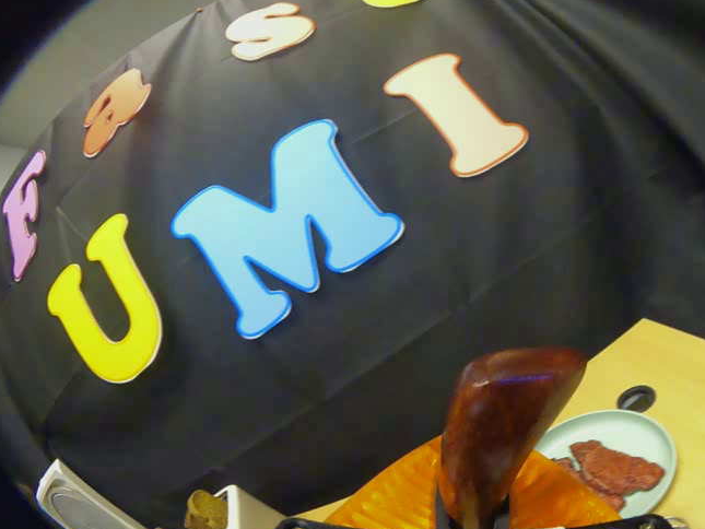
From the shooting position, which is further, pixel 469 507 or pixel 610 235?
pixel 610 235

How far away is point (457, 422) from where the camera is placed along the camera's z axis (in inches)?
2.73

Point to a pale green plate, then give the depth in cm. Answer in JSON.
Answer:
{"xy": [641, 432], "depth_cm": 24.3}

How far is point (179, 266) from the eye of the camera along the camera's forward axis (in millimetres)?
616

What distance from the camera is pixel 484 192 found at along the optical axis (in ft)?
1.85

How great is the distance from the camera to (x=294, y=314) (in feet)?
1.96

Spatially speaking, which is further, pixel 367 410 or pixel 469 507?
pixel 367 410

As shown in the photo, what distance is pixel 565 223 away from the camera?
530mm

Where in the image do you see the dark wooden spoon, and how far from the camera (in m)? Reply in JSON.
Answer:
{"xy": [501, 425], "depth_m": 0.064}

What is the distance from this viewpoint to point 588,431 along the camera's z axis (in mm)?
305

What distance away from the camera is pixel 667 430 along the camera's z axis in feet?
0.74

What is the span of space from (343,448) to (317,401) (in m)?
0.12

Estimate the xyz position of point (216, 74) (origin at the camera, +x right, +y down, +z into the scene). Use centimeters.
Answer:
(-35.2, -47.6, 65.2)

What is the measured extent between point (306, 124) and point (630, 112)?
0.61 metres

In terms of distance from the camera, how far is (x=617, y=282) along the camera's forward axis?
510 mm

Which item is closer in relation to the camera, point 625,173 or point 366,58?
point 625,173

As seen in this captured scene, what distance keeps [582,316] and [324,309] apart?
0.46 meters

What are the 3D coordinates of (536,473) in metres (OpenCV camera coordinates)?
(0.053, 0.076, 0.082)

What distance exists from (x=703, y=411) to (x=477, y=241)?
0.46m
